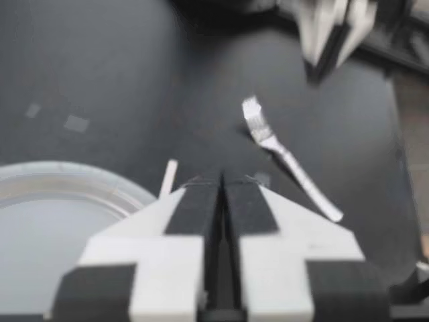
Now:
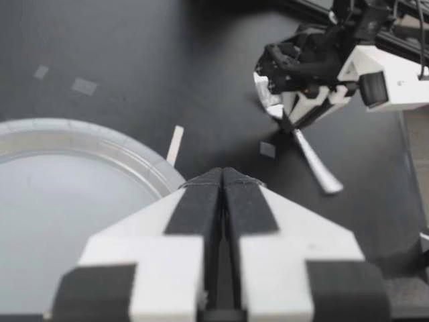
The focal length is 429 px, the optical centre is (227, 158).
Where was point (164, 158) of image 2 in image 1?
[156, 197]
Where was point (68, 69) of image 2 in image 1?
[59, 106]
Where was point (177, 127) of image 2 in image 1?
[170, 161]
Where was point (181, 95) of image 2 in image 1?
[174, 127]
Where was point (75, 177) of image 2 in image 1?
[66, 222]
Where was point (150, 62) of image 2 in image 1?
[143, 92]
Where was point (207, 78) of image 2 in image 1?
[201, 107]
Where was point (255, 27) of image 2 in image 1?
[251, 47]
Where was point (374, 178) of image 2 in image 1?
[372, 206]
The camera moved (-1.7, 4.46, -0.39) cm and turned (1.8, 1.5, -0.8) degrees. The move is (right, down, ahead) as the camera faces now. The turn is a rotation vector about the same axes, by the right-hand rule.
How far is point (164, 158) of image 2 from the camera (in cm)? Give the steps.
Match in image 1: (156, 197)
Lens distortion: small
Corrected for the turn = (156, 197) rotated by (-1.8, -1.5, 0.8) degrees = (144, 210)
Parallax in y = 210 − 158 = 52 px
Pixels from centre = 210 − 158 = 52 px
Depth = (focal length × move down − pixels from centre × move ahead) / parallax = (429 × 4.46 − 52 × (-0.39)) / 52 = (1913.34 − (-20.28)) / 52 = 1933.62 / 52 = 37.2 cm
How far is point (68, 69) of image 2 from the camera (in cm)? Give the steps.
Match in image 1: (59, 106)
Lens distortion: small
Corrected for the turn = (59, 106) rotated by (-1.8, -1.5, 0.8) degrees = (47, 117)
Parallax in y = 117 − 69 = 48 px
Pixels from centre = 117 − 158 = -41 px
Depth = (focal length × move down − pixels from centre × move ahead) / parallax = (429 × 4.46 − (-41) × (-0.39)) / 48 = (1913.34 − 15.99) / 48 = 1897.35 / 48 = 39.5 cm
